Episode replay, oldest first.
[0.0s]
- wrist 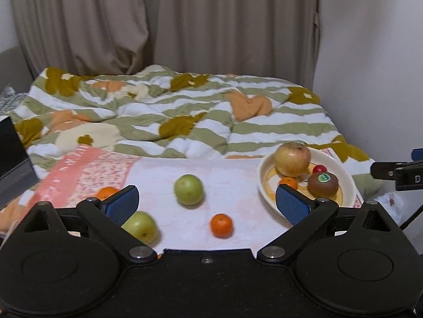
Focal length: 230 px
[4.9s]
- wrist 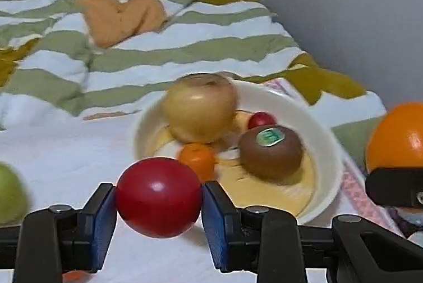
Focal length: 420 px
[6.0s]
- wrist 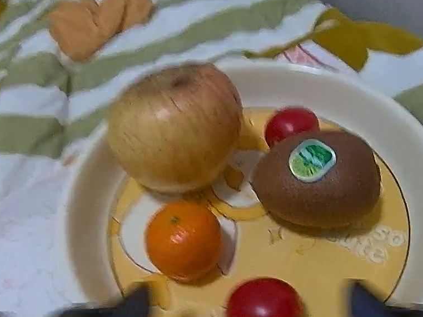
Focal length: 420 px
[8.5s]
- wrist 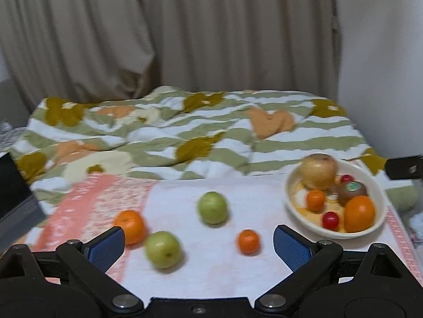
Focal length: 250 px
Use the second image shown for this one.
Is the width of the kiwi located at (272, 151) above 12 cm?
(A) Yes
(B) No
(B) No
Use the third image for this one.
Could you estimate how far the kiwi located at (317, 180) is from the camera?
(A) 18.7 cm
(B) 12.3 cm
(A) 18.7 cm
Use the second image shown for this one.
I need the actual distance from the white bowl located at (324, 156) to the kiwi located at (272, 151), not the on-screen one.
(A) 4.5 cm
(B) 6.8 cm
(B) 6.8 cm
